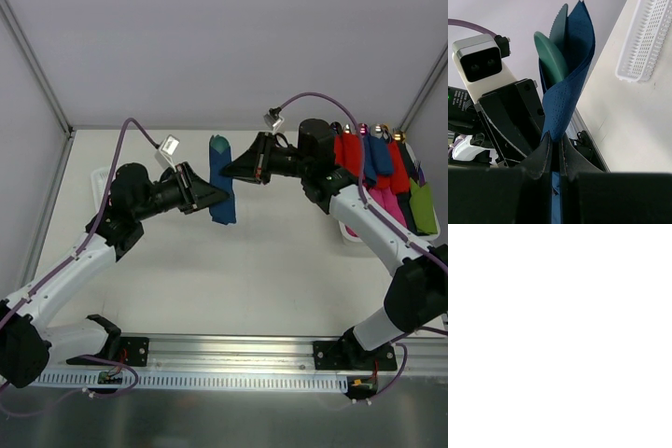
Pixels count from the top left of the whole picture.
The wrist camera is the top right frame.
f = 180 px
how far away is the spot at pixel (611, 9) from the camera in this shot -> Close to 65.7 cm.
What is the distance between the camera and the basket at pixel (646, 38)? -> 49.3 cm from the camera.
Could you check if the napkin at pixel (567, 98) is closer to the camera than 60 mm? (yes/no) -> no
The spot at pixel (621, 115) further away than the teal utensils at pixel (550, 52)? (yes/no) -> yes
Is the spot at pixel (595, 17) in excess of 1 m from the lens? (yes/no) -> no
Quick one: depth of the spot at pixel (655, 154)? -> It's about 41.3 cm away.
